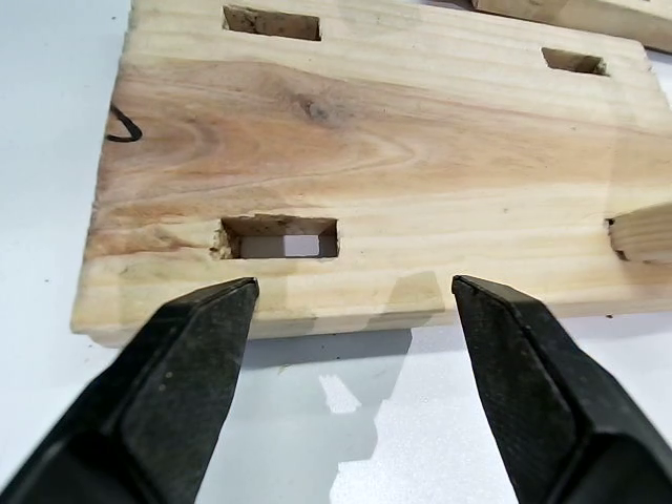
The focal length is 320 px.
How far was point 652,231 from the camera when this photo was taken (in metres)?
0.11

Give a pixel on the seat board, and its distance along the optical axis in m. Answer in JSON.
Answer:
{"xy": [399, 158], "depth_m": 0.127}

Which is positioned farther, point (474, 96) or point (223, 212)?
point (474, 96)

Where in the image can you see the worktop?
[53, 158]

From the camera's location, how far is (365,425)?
0.12 meters

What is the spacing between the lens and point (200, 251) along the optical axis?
0.10 meters

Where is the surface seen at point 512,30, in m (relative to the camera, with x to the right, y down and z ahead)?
(0.085, -0.120, 0.161)

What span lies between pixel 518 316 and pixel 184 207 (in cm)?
10.4

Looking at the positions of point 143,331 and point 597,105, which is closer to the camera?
point 143,331

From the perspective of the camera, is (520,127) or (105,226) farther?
(520,127)

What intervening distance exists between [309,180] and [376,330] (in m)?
0.06

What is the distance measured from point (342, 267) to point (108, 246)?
0.244ft

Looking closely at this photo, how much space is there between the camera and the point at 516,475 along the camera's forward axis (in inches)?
2.63

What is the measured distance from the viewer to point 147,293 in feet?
0.32

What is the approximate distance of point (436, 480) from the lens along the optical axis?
11.5 centimetres

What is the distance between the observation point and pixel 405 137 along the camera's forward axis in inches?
5.14

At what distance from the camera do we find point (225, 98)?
12.3 cm

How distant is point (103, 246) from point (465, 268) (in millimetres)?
121

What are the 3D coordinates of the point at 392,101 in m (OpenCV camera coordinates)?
(0.020, -0.071, 0.135)
